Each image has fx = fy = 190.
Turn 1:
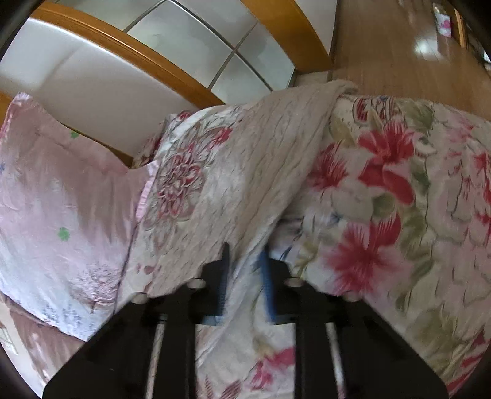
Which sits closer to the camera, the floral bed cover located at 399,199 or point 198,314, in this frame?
Point 198,314 is closest.

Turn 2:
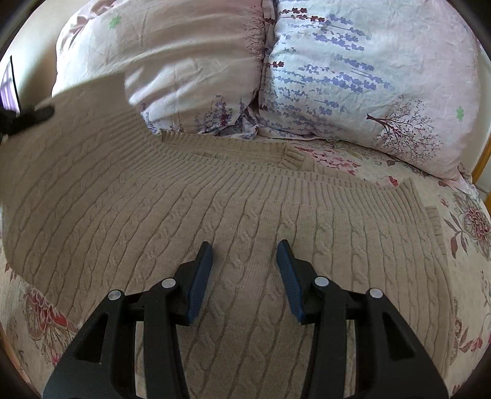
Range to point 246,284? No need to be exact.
That's 108 mm.

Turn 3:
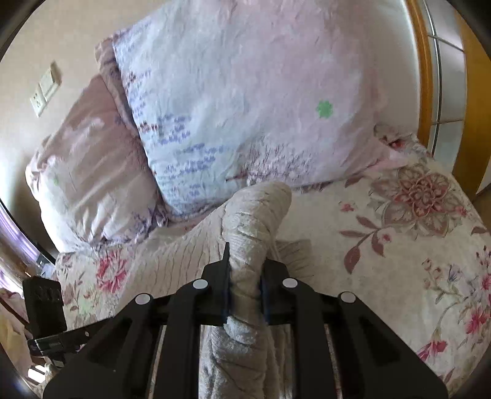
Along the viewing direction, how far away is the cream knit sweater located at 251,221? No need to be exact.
Its depth is about 110 mm.

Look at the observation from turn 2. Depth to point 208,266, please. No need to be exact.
About 103 mm.

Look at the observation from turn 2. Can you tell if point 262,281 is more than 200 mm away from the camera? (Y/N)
N

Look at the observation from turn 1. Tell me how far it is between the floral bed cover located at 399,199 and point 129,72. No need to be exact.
Around 537 mm, point to point.

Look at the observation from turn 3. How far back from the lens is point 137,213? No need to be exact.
Point 137,213 sits about 324 mm away.

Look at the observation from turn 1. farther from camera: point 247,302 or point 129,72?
Farther: point 129,72

